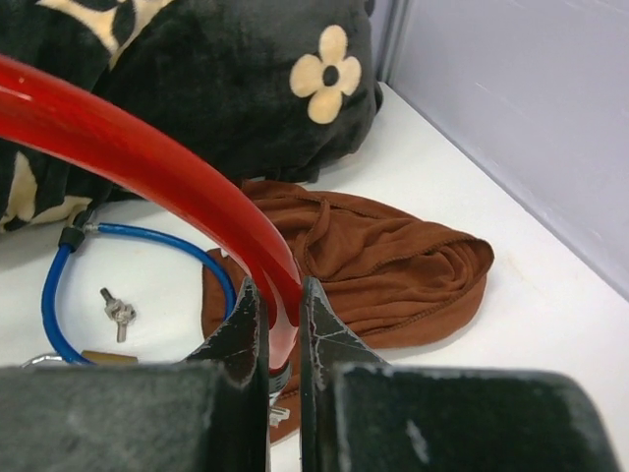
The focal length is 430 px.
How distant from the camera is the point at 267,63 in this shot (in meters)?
0.472

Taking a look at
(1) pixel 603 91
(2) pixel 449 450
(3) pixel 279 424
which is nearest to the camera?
(2) pixel 449 450

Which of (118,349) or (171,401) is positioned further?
(118,349)

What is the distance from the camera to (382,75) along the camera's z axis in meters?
0.831

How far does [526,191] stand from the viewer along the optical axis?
623 mm

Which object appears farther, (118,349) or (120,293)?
(120,293)

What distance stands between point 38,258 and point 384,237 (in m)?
0.388

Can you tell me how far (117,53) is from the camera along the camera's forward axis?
41.1 centimetres

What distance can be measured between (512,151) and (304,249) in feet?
1.219

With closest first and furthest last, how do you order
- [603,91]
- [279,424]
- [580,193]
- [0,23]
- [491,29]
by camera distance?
[279,424] < [0,23] < [603,91] < [580,193] < [491,29]

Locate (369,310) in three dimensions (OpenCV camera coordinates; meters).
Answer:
(0.052, 0.072, 0.413)

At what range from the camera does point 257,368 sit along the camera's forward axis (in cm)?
7.2

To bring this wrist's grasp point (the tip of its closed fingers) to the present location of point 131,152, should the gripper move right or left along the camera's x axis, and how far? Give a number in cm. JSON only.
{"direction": "left", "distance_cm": 2.3}

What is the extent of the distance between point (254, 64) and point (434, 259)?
29.1 cm

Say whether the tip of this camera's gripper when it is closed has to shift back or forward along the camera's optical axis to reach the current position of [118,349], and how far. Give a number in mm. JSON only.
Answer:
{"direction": "forward", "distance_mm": 240}

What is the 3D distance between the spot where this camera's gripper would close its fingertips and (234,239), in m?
0.055

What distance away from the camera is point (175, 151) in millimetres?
81

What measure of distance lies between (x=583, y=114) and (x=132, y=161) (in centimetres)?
59.2

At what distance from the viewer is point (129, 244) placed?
1.567ft

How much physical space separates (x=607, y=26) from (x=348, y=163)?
333 millimetres

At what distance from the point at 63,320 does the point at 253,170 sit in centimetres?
26.8

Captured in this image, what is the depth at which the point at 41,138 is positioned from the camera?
6.7 centimetres

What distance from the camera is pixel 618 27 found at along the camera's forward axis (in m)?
0.471

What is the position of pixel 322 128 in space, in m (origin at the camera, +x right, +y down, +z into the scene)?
(0.010, -0.133, 0.525)

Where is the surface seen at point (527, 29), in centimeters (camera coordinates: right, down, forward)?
(27.6, -26.8, 56.5)

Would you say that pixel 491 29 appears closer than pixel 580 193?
No

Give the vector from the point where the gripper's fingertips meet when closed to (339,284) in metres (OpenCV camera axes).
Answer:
(0.036, 0.034, 0.302)
